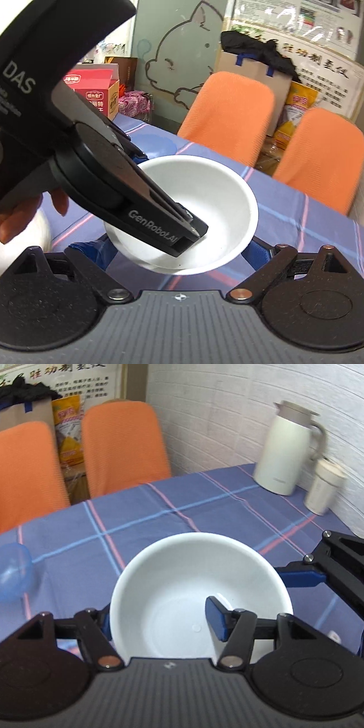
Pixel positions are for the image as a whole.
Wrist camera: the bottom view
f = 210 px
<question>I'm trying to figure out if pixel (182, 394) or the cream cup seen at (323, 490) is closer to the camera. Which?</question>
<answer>Looks like the cream cup seen at (323, 490).</answer>
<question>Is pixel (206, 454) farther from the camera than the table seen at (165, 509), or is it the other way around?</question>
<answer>That's pixel (206, 454).</answer>
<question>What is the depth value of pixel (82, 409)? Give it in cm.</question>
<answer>I'd say 88.9 centimeters.</answer>
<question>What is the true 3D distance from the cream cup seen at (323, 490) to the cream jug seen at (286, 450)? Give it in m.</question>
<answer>About 0.138 meters apart.</answer>
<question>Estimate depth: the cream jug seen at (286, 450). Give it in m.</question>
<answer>About 0.437 meters from the camera.</answer>
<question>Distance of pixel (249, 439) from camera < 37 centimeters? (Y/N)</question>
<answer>N</answer>
